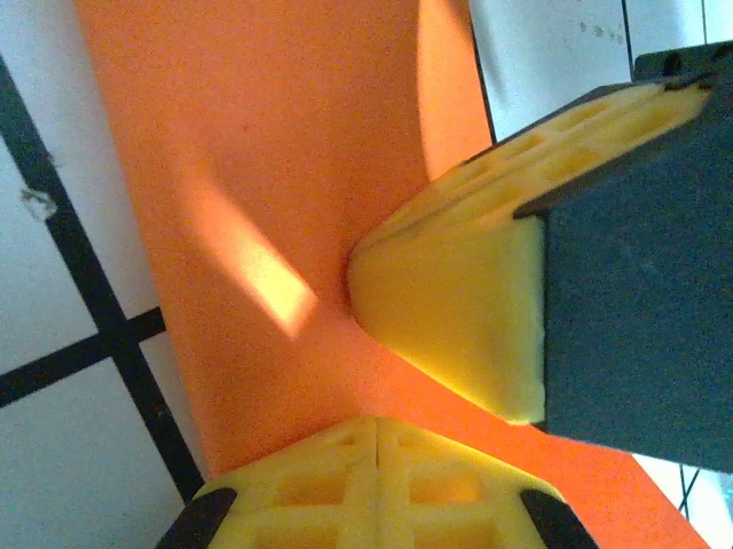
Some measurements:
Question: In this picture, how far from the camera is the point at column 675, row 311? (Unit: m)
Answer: 0.060 meters.

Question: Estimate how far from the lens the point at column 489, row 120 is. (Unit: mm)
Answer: 120 millimeters.

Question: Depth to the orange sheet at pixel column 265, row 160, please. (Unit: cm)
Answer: 7.9 centimeters.

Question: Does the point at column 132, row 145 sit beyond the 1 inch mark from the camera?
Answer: Yes.

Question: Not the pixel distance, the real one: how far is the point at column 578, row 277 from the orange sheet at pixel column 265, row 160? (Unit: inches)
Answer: 2.1 inches.

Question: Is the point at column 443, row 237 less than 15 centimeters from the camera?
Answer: Yes.

